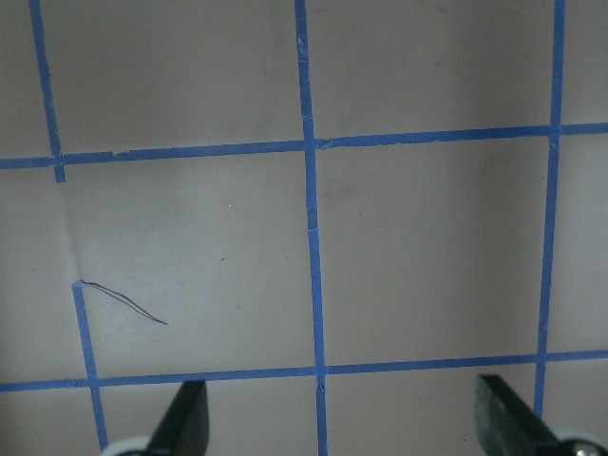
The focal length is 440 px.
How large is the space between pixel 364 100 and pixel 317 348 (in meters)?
0.258

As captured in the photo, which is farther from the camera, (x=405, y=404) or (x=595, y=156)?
(x=405, y=404)

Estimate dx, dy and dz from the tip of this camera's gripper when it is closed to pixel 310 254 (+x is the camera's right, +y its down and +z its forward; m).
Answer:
(-0.007, -0.031, 0.290)

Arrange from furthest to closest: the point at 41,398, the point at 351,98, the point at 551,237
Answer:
the point at 41,398 → the point at 551,237 → the point at 351,98

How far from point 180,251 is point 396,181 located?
227 mm

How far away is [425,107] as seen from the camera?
1.383 ft

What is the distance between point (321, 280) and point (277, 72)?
0.685ft

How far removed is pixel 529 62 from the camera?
0.414 meters

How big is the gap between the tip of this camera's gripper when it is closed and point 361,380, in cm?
34.0

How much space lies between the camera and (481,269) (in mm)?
454

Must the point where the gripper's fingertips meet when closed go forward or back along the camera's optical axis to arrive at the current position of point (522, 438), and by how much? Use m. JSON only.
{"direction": "back", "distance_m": 0.047}

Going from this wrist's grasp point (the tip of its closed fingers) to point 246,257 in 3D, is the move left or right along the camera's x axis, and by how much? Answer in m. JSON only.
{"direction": "left", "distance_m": 0.072}

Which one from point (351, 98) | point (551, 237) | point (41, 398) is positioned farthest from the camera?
point (41, 398)

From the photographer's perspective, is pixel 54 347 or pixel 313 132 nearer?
pixel 313 132

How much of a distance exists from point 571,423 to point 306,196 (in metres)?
0.392

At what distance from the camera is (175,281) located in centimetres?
45.5

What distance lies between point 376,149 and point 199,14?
0.206 metres

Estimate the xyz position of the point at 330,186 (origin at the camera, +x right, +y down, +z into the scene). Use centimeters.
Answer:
(2.4, -4.1, 43.6)

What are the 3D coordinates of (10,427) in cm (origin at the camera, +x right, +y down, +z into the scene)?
(-32.9, 22.3, 48.8)

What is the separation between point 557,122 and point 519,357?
247 mm

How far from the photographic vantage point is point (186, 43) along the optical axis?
0.408 metres

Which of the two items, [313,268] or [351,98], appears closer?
[351,98]

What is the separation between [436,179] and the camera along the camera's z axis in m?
0.435

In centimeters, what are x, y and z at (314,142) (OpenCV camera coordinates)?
(0.9, -8.2, 42.8)

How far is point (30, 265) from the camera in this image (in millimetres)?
450

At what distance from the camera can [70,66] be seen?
41.1cm

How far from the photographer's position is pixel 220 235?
0.445 metres
